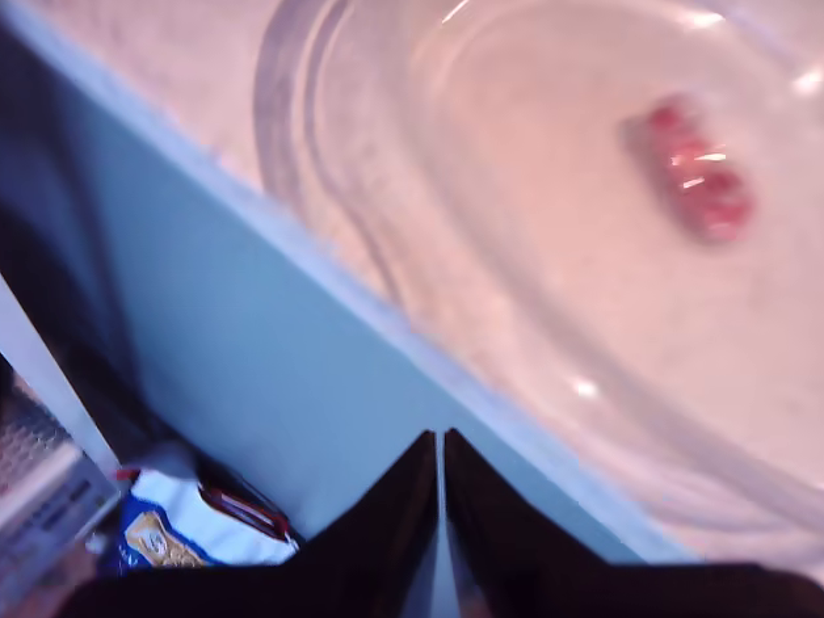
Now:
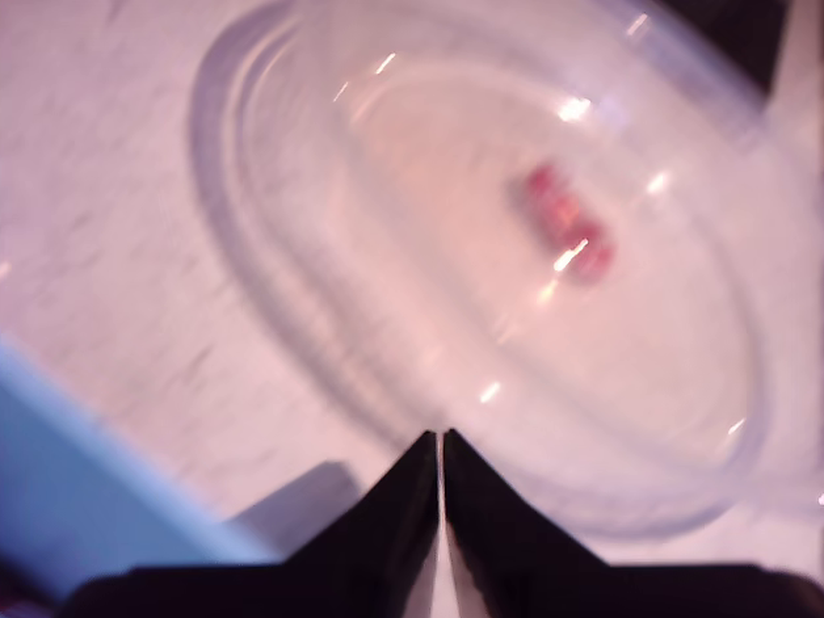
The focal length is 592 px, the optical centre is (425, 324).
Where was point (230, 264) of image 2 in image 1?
[440, 198]
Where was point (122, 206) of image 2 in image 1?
[357, 160]
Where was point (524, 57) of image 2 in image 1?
out of view
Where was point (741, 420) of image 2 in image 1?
out of view
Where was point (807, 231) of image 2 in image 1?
out of view
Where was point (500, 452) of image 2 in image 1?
[678, 340]
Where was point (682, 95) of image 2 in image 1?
out of view
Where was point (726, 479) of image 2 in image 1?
out of view
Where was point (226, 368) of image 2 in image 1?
[452, 281]
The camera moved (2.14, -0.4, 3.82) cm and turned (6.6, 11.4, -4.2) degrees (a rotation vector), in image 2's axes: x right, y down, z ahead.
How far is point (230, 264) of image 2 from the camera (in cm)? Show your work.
In image 1: (440, 198)
Lens distortion: small
Without the rotation = (440, 198) rotated by (-6.6, -11.4, 4.2) degrees = (329, 264)
Parallax in x = 329 - 230 = 99 px
Pixels from centre = 329 - 425 = -96 px
Depth = (focal length * move right - pixels from centre * move ahead) / parallax = (592 * 2.14 - (-96) * 3.82) / 99 = (1266.88 - (-366.72)) / 99 = 1633.6 / 99 = 16.5 cm
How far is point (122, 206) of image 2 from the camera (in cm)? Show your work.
In image 1: (357, 160)
Lens distortion: small
Without the rotation = (357, 160) rotated by (-6.6, -11.4, 4.2) degrees = (247, 217)
Parallax in x = 247 - 122 = 125 px
Pixels from centre = 247 - 425 = -178 px
Depth = (focal length * move right - pixels from centre * move ahead) / parallax = (592 * 2.14 - (-178) * 3.82) / 125 = (1266.88 - (-679.96)) / 125 = 1946.84 / 125 = 15.6 cm
